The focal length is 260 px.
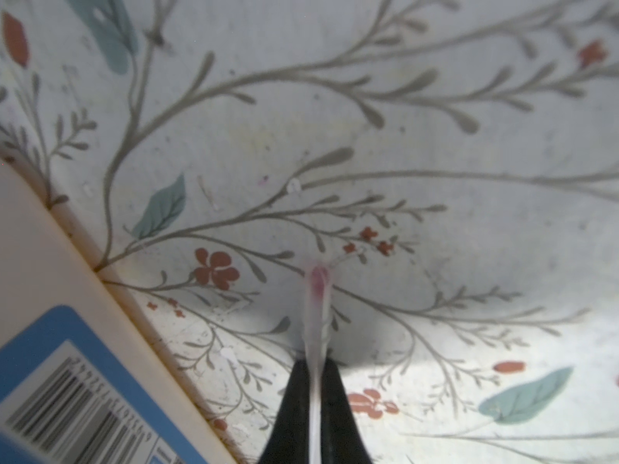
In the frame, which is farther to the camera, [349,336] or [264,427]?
[264,427]

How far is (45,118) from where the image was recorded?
0.07 metres

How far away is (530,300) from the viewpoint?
2.61 inches

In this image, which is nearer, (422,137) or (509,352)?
(422,137)

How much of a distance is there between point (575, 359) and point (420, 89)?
83mm

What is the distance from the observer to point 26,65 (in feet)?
0.21

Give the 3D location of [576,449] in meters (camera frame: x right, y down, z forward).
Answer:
(0.093, 0.071, 0.090)

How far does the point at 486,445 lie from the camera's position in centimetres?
9.9

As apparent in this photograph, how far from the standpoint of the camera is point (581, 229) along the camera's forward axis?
0.182 ft

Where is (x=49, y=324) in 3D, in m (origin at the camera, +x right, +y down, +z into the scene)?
(-0.070, 0.023, 0.073)

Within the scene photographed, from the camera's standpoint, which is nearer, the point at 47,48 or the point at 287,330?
the point at 47,48

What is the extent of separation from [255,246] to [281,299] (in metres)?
0.02

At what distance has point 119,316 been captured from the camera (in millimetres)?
92

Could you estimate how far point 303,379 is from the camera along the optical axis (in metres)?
0.08

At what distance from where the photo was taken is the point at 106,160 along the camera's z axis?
2.82 inches

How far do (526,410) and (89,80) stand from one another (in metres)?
0.15

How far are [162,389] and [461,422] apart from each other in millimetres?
112

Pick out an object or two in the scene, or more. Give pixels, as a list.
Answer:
- thin clear rod [317,314]
